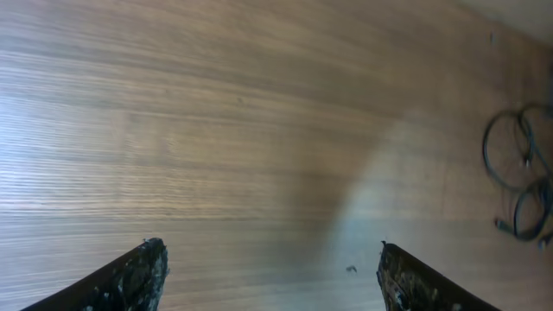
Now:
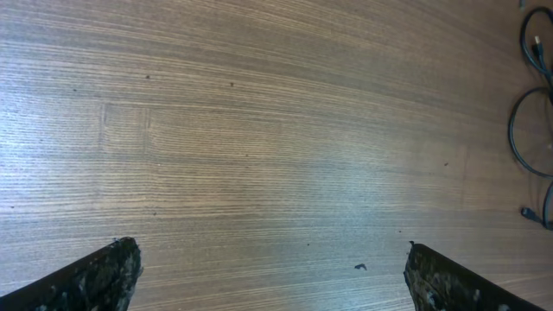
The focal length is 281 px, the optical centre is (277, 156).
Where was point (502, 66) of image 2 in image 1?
[477, 91]
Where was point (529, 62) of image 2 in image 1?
[500, 88]
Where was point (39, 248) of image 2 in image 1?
[65, 242]
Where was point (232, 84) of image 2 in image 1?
[240, 100]
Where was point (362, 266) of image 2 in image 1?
[352, 268]
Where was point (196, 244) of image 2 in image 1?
[204, 243]
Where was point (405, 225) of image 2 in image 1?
[391, 232]
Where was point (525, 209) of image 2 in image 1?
[499, 220]
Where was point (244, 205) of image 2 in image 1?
[247, 208]
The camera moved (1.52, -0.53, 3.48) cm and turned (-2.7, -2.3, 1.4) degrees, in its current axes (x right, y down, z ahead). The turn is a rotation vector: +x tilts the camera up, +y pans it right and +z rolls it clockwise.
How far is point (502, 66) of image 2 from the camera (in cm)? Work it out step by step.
Match in image 1: (477, 91)
Lens distortion: small
With the camera's turn undone = (477, 91) rotated by (2.7, 2.3, -1.4) degrees = (495, 69)
Parallax in x = 495 - 502 = -7 px, too small to triangulate
Estimated depth ~ 46.2 cm
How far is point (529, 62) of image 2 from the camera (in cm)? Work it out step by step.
Match in image 1: (500, 88)
Lens distortion: small
With the camera's turn undone = (500, 88) rotated by (2.7, 2.3, -1.4) degrees = (520, 65)
Parallax in x = 520 - 529 = -9 px, too small to triangulate
Estimated depth ~ 49.0 cm
